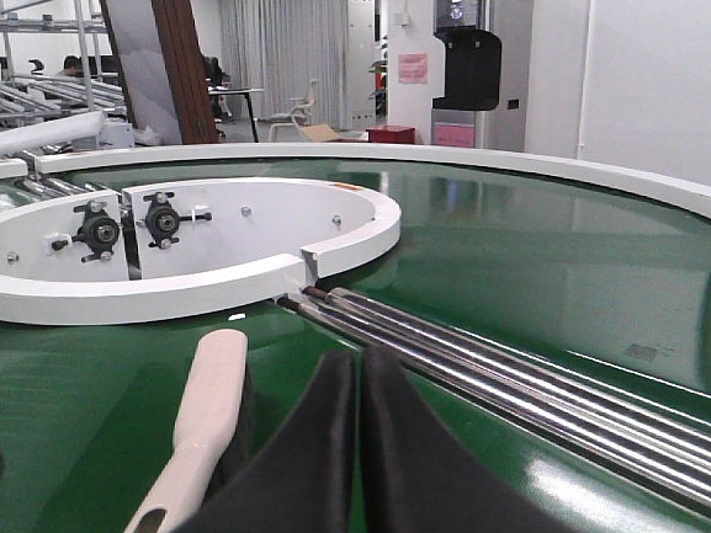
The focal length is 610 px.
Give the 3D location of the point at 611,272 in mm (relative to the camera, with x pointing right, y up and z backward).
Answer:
(313, -7, -752)

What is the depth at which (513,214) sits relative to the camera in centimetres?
102.7

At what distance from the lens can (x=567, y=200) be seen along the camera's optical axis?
1.122 m

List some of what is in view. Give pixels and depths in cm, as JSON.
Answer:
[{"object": "broom", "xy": [206, 396], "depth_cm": 39.0}, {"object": "rollers", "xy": [513, 373], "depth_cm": 52.2}]

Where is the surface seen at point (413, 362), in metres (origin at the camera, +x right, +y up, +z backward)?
(0.051, -0.084, -0.542)

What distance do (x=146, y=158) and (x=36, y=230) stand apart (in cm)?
69.9

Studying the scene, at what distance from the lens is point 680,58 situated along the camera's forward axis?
295.1 centimetres

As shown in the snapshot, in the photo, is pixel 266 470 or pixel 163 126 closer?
pixel 266 470

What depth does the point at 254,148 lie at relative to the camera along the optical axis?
170.9 centimetres

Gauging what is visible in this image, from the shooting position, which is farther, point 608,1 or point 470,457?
point 608,1

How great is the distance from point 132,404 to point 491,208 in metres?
0.752

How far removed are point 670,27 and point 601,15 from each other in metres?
0.355

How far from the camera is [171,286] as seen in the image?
2.056 ft

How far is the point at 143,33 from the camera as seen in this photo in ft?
6.568

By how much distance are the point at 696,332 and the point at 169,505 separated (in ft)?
1.700

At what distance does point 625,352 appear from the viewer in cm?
55.6

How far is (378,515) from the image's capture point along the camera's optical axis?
0.289 feet

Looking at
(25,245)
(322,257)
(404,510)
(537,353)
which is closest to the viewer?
(404,510)
